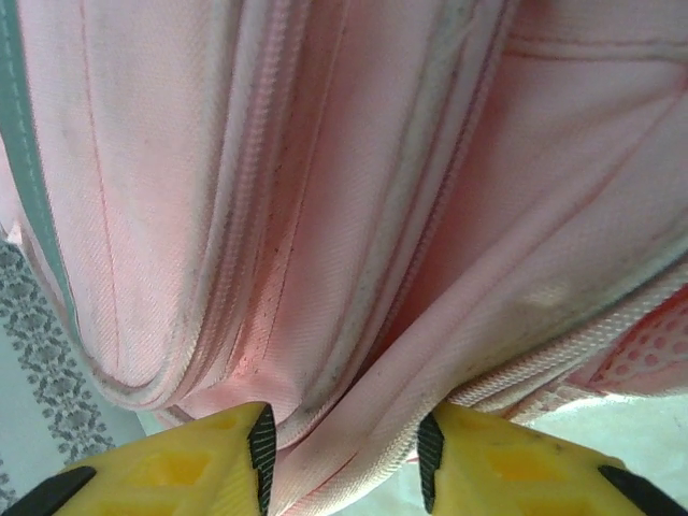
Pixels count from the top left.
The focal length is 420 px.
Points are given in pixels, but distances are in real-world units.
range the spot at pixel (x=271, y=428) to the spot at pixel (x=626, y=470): 64 millimetres.
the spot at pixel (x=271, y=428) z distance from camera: 91 millimetres.
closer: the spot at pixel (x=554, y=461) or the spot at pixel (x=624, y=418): The spot at pixel (x=554, y=461).
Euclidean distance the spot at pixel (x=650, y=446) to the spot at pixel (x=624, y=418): 13 millimetres.
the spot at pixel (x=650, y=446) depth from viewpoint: 159 millimetres.
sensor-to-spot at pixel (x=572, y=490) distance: 58 millimetres.
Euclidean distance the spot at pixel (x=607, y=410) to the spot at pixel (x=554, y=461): 127 millimetres.
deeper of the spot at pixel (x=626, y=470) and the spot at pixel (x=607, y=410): The spot at pixel (x=607, y=410).
